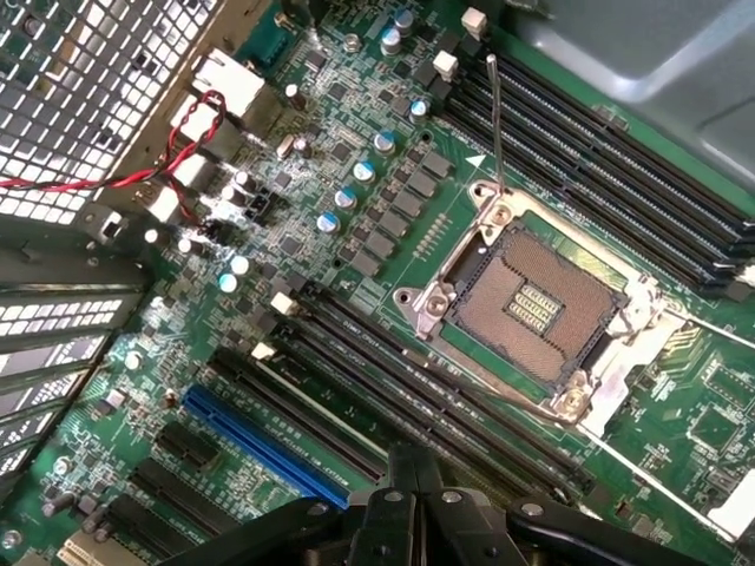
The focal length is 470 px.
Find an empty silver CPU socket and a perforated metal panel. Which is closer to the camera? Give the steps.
Empty silver CPU socket: at (538, 305), depth ≈ 19.9 cm
Perforated metal panel: at (84, 94), depth ≈ 14.0 cm
Depths: 14.0 < 19.9
Answer: perforated metal panel
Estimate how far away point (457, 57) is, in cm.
18.8
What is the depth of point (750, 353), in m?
0.19
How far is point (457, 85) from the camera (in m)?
0.19
